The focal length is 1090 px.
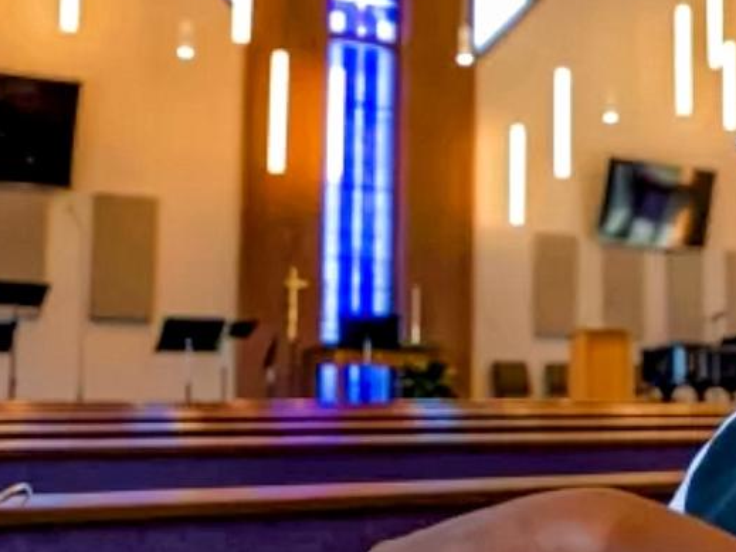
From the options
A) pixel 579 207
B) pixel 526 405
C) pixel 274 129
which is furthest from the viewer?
pixel 579 207

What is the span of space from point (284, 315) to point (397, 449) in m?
5.74

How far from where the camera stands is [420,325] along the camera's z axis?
841 centimetres

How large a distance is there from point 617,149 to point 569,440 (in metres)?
7.05

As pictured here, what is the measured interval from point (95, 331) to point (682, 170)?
502 centimetres

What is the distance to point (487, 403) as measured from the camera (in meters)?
4.78

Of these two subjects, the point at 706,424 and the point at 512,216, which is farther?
the point at 512,216

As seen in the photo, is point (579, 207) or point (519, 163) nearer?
point (519, 163)

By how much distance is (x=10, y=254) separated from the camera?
7362 mm

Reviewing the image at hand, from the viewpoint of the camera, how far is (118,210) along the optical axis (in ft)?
25.1

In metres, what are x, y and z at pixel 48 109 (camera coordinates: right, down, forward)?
(-2.03, -1.07, 7.49)

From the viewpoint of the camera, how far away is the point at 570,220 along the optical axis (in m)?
8.93

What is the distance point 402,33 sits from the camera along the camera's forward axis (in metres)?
8.74

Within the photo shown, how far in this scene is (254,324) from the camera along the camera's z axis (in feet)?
24.1

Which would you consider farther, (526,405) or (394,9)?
(394,9)

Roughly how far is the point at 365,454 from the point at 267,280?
5.74 m

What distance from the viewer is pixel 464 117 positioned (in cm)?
874

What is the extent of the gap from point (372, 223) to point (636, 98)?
8.80ft

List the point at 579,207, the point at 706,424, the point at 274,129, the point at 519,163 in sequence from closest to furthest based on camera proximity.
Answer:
the point at 706,424
the point at 274,129
the point at 519,163
the point at 579,207

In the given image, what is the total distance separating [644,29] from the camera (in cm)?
947

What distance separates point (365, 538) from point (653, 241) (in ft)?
26.8

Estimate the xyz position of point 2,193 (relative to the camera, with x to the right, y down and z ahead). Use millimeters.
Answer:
(-2302, -521, 7417)

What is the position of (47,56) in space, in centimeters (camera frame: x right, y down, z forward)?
(-207, -144, 760)
